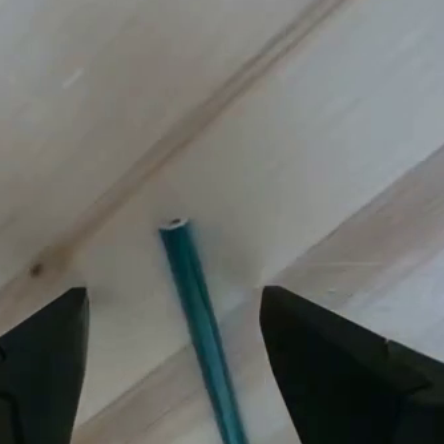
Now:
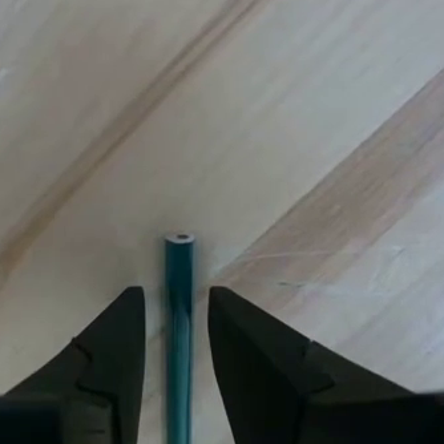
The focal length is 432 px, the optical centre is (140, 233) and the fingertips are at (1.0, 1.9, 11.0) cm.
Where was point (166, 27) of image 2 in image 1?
[234, 41]
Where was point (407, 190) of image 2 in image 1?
out of view
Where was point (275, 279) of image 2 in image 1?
[326, 287]
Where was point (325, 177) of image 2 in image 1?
[384, 190]
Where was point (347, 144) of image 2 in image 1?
[409, 159]
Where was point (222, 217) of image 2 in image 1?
[277, 224]
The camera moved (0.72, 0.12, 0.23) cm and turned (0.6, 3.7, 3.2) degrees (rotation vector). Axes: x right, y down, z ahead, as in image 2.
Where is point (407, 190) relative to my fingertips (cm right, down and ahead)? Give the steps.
Match in image 1: out of view, so can't triangulate
Depth ≈ 12.3 cm
Right of the camera = (x - centre x) × depth / focal length = (407 - 140) × 12.3 / 432 = 7.6 cm
Down from the camera = (y - centre y) × depth / focal length = (190 - 233) × 12.3 / 432 = -1.2 cm
Offset = (right, down, depth) - fingertips = (7.6, -1.2, 12.3) - (1.0, 1.9, 11.0) = (6.6, -3.1, 1.3) cm
Between the fingers? no
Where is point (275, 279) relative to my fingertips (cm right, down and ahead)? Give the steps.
Match in image 1: (326, 287)
Lens distortion: small
Without the rotation = (326, 287) rotated by (-0.6, -3.7, -3.2) degrees = (297, 281)
Disparity in x = 297 - 275 = 22 px
Pixels from centre = 297 - 140 = 157 px
Depth = (focal length × move right - pixels from centre × move ahead) / disparity = (432 × 0.72 - 157 × 0.23) / 22 = (311.04 - 36.11) / 22 = 274.93 / 22 = 12.5 cm
Right of the camera = (x - centre x) × depth / focal length = (275 - 140) × 12.5 / 432 = 3.9 cm
Down from the camera = (y - centre y) × depth / focal length = (279 - 233) × 12.5 / 432 = 1.3 cm
Offset = (right, down, depth) - fingertips = (3.9, 1.3, 12.5) - (1.0, 1.9, 11.0) = (2.9, -0.6, 1.5) cm
Between the fingers? no
